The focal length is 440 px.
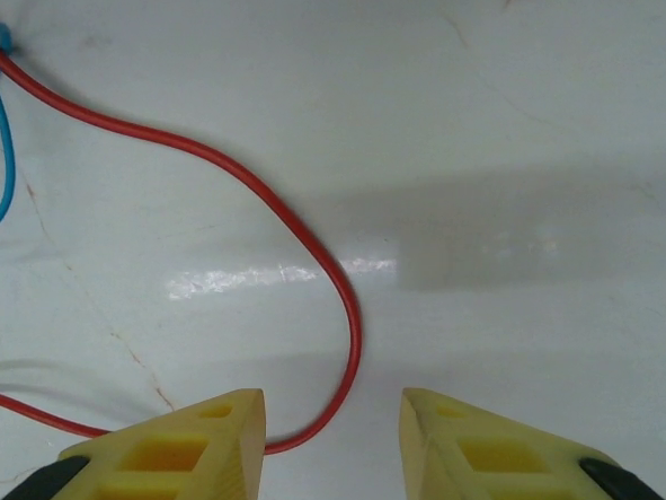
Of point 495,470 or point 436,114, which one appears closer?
point 495,470

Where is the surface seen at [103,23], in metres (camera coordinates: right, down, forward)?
(-0.049, -0.049, 0.094)

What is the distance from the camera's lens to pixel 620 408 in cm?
12.4

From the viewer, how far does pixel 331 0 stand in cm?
8.7

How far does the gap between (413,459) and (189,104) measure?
8.8 cm

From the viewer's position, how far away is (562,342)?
0.117 metres

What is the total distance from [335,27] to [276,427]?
0.386 ft

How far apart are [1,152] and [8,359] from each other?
0.074 meters

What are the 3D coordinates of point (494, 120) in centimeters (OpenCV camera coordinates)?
(3.4, -2.7, 9.4)

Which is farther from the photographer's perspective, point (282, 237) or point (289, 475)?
point (289, 475)

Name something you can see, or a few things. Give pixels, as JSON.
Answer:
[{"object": "loose red cable", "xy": [307, 236]}]

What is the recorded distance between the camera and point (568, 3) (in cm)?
8.3

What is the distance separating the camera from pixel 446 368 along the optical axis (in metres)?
0.125

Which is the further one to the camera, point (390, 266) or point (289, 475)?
point (289, 475)

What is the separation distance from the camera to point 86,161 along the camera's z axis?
4.30 inches

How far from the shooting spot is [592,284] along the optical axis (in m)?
0.108

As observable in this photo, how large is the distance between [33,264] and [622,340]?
0.163 metres

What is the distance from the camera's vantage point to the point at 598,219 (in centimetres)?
10.1
